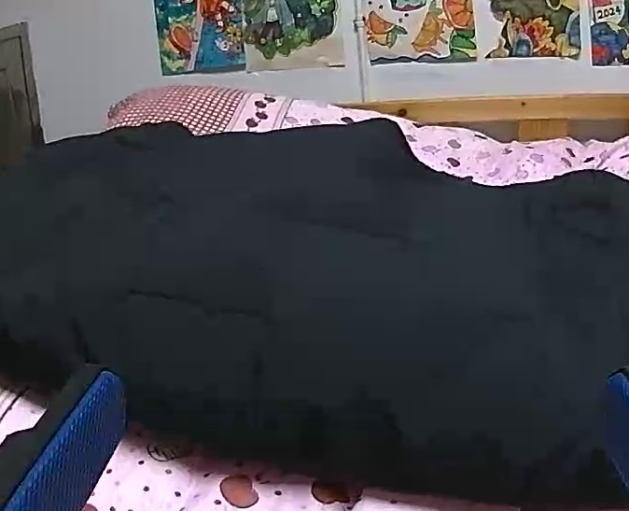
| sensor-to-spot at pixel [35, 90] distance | 150.5 cm |
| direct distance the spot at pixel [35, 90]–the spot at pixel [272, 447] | 161.2 cm |
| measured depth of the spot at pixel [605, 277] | 25.3 cm |
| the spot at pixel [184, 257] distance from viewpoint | 24.7 cm |
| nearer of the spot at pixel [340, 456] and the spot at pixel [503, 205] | the spot at pixel [340, 456] |
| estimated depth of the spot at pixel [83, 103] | 148.3 cm |
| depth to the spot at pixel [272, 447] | 22.4 cm |
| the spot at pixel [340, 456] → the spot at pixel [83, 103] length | 151.1 cm |
